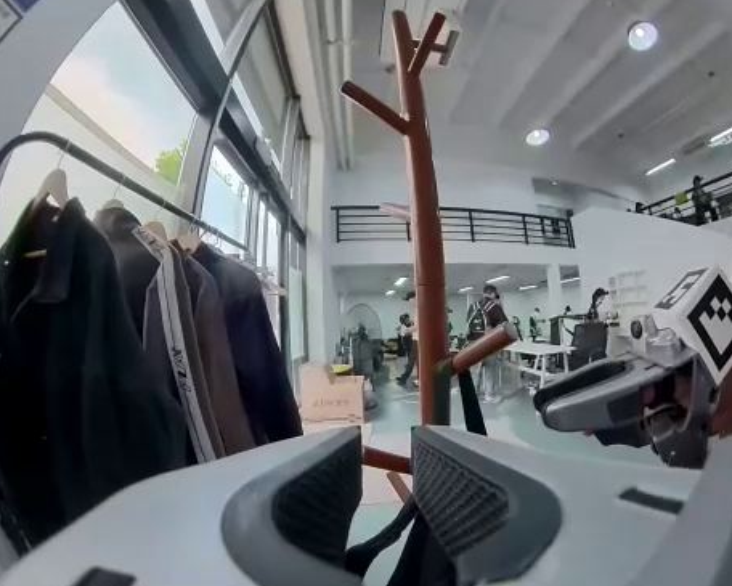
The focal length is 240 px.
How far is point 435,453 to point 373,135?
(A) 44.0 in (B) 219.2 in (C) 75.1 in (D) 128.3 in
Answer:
(B)
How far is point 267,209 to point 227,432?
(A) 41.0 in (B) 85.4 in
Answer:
(B)
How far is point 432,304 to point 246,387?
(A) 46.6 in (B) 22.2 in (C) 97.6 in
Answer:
(B)
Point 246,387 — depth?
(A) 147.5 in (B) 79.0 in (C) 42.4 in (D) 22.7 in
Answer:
(D)
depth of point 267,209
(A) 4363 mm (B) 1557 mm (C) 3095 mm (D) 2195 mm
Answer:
(D)
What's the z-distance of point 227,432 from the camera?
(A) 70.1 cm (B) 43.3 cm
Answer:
(B)
